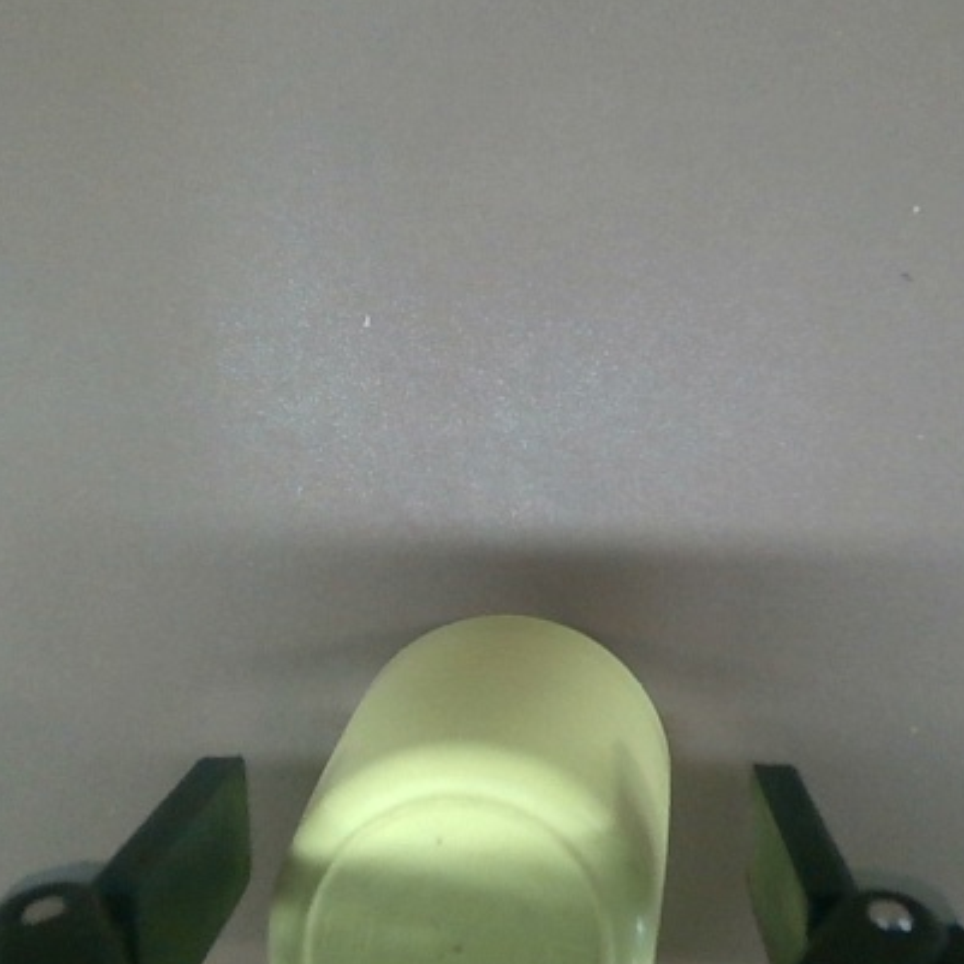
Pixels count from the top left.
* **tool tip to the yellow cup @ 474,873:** 34 mm.
